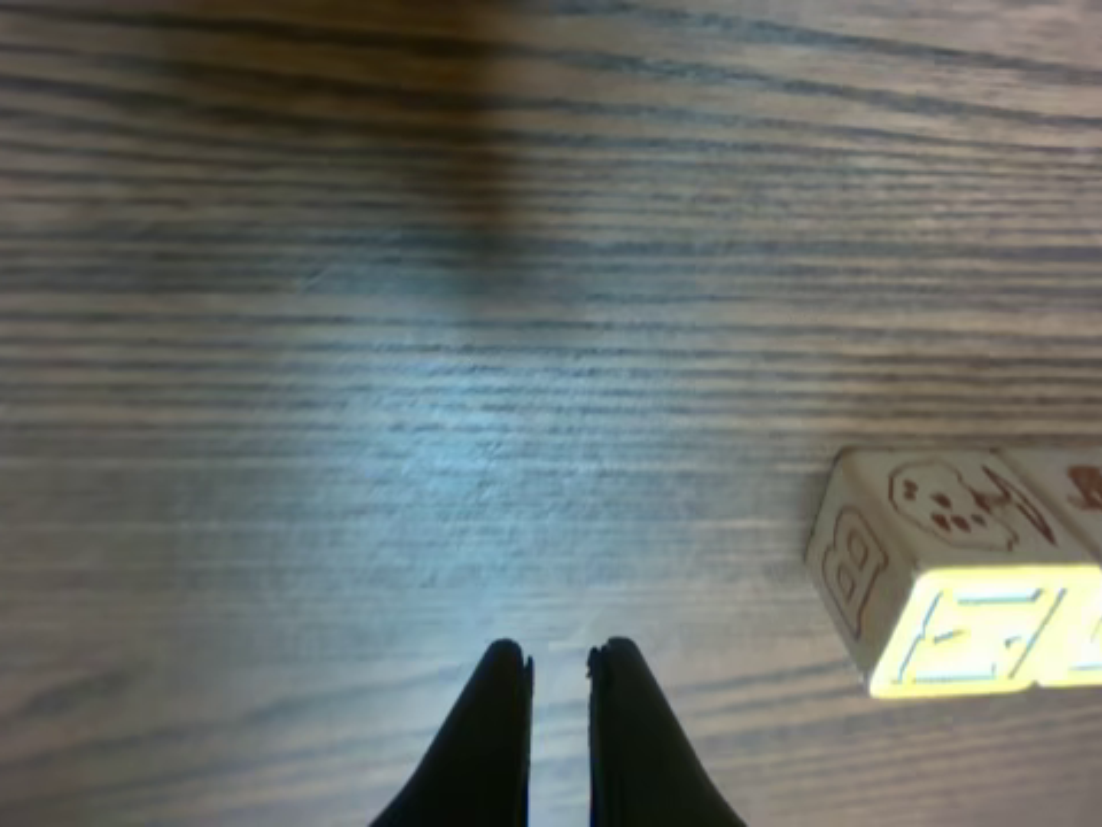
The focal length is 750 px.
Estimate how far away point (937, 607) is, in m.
0.113
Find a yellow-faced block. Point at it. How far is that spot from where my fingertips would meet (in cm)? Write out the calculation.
Where the fingertips would meet: pixel (543, 679), depth ≈ 9.5 cm
Yellow-faced block: pixel (953, 575), depth ≈ 11.0 cm
Ahead = object depth - fingertip depth = 11.0 - 9.5 = 1.5 cm
Right of the fingertips ≈ 6.1 cm
Down from the fingertips ≈ -1.0 cm
Distance = sqrt(ahead^2 + right^2 + down^2) = sqrt(1.5^2 + 6.1^2 + (-1.0)^2) = 6.4 cm
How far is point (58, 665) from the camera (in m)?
0.146
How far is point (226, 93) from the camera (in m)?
0.092
